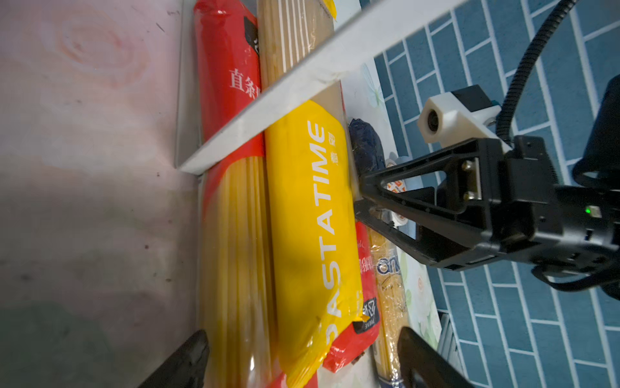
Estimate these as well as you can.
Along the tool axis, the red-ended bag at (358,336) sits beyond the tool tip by 46 millimetres.
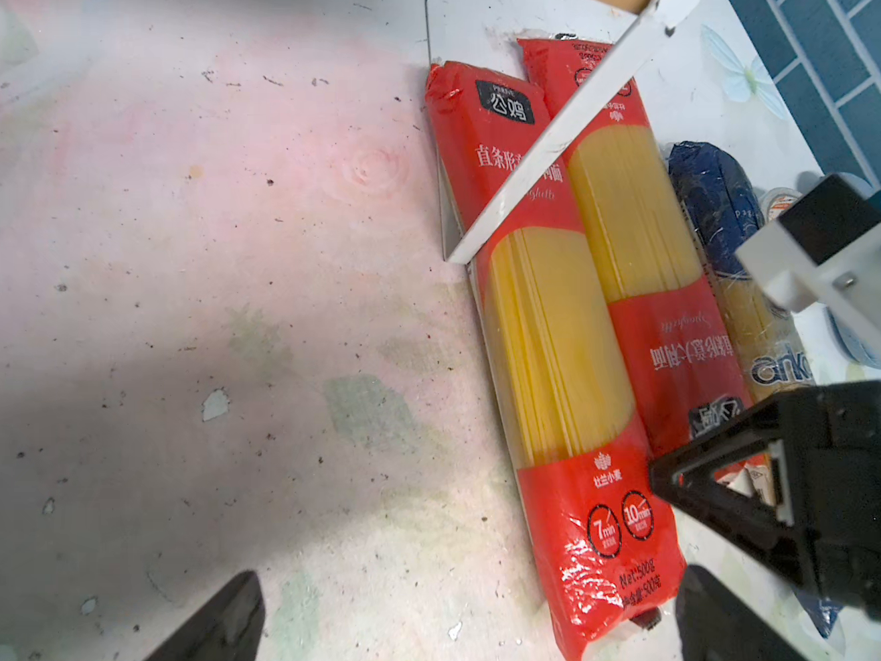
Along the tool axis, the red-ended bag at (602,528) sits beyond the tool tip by 76 millimetres.
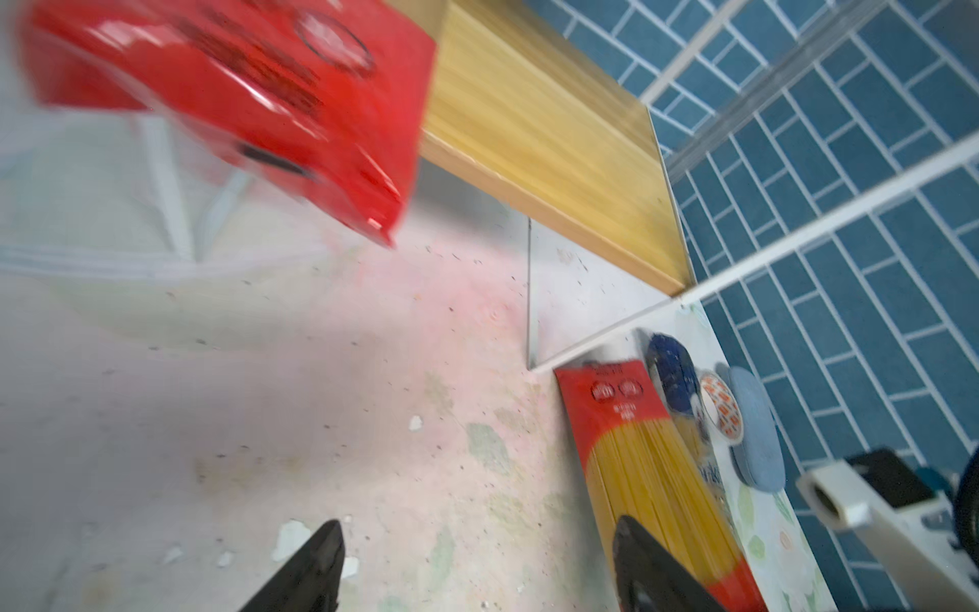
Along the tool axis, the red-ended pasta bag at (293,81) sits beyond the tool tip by 43 millimetres.
